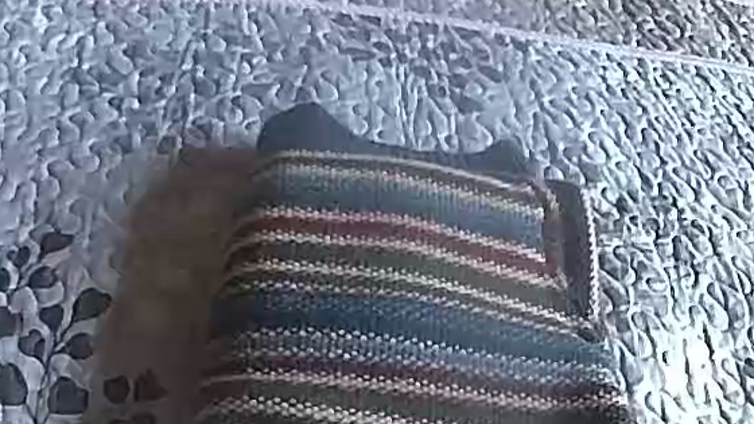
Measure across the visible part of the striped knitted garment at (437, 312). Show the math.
Physical span ≈ 24.9 cm
Edges: (220, 288), (600, 331)
Span in the image = sqrt((600 - 220)^2 + (331 - 288)^2) = 382 px
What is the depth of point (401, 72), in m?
0.74
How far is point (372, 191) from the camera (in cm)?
54.7
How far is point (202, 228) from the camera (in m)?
0.62
